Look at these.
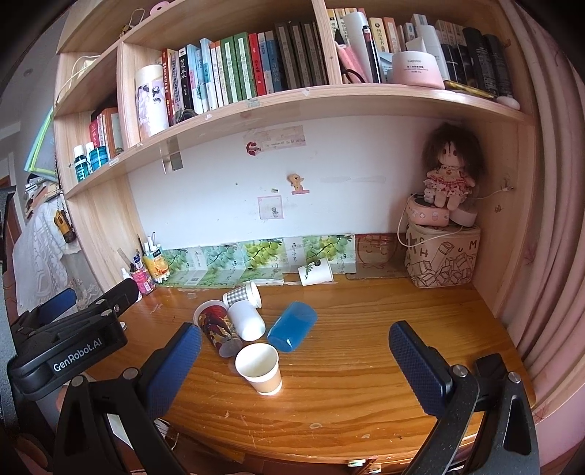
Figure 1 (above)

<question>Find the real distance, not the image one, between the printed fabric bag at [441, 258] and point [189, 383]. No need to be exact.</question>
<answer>65 centimetres</answer>
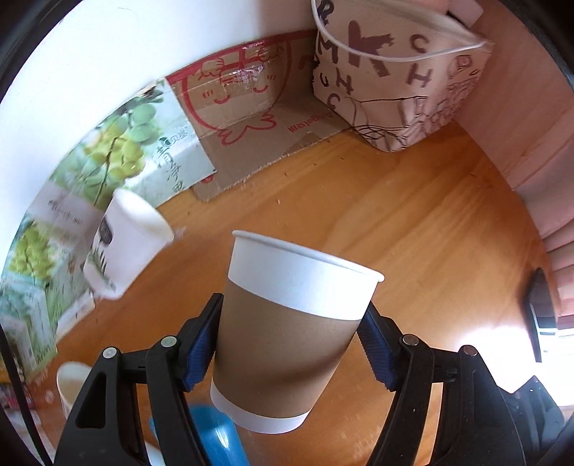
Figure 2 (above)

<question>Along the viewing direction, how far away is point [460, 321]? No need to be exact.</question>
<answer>16 centimetres</answer>
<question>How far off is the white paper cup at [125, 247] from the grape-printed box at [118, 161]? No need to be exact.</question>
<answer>11 centimetres</answer>
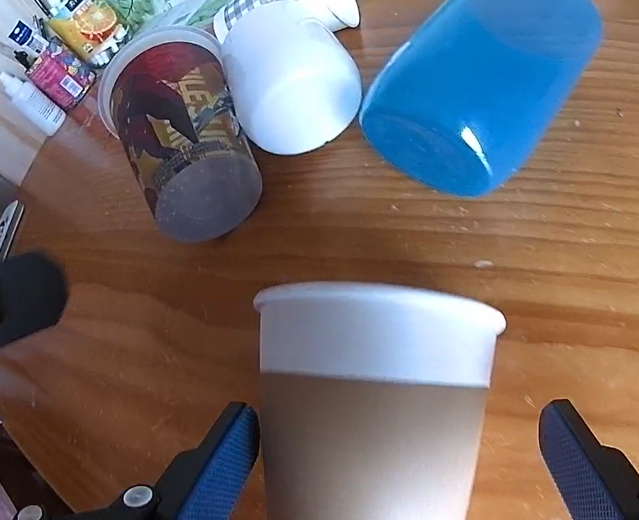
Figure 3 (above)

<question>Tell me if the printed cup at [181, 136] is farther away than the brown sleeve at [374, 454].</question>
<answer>Yes</answer>
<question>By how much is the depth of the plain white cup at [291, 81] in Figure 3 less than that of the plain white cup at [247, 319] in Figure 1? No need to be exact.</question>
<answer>29 centimetres</answer>
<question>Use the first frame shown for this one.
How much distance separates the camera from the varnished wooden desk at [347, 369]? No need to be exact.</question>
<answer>38 centimetres</answer>
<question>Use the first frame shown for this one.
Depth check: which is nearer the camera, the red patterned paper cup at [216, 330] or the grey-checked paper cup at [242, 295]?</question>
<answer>The red patterned paper cup</answer>
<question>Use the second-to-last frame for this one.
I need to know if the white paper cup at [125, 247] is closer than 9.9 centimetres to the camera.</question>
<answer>No</answer>
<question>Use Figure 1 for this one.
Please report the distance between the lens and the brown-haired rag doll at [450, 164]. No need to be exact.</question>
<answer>42 centimetres</answer>
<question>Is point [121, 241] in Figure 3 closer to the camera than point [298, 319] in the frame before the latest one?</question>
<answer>No</answer>
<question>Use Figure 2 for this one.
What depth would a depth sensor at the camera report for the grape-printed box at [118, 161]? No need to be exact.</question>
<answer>17 centimetres</answer>
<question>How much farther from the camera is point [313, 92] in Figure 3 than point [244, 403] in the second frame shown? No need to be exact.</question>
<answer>12 centimetres</answer>
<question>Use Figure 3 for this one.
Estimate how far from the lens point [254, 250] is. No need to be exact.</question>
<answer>21 centimetres</answer>
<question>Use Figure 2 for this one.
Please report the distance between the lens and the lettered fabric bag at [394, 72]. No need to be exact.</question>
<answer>12 centimetres</answer>
